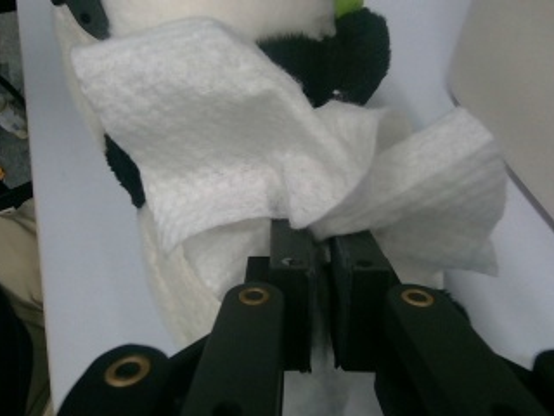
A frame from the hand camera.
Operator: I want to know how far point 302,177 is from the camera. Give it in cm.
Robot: 9.1
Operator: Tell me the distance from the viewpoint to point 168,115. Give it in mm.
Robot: 88
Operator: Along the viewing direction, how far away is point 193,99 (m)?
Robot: 0.086
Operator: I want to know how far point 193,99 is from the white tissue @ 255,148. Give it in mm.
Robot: 19
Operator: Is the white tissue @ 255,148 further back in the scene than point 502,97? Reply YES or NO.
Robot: NO.
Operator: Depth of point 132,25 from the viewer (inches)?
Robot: 3.8
